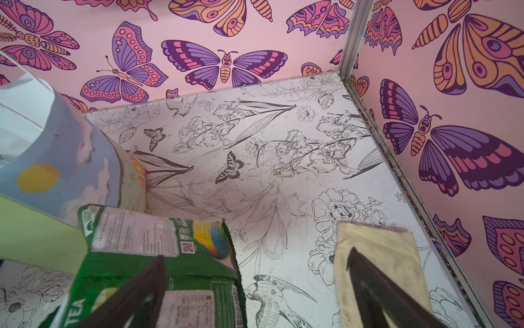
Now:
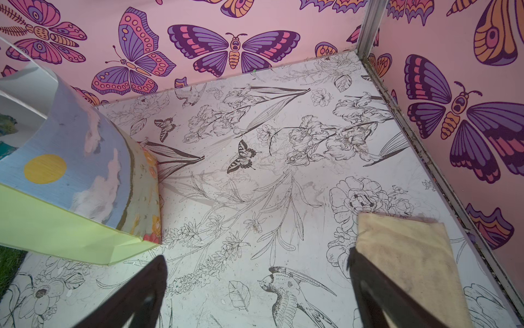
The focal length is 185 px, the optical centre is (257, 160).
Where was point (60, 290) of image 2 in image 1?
[36, 303]
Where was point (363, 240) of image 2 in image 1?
[341, 249]
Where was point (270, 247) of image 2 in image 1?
[255, 256]
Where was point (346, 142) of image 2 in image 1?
[328, 156]
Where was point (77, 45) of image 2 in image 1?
[68, 53]
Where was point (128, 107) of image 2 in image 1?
[117, 115]
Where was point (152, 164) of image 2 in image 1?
[141, 173]
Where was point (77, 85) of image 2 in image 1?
[65, 92]
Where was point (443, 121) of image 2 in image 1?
[412, 139]
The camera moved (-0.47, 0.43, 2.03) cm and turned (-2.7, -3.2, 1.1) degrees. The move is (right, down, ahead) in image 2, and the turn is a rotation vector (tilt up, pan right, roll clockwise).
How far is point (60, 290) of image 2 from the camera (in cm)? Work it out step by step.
Same point in image 1: (36, 303)
Lens distortion: small, but non-square pixels can throw off triangulation
Estimated depth ~ 36.1 cm
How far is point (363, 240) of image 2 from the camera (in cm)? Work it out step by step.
Same point in image 1: (341, 249)
Lens distortion: small, but non-square pixels can throw off triangulation
Estimated depth ~ 31.0 cm
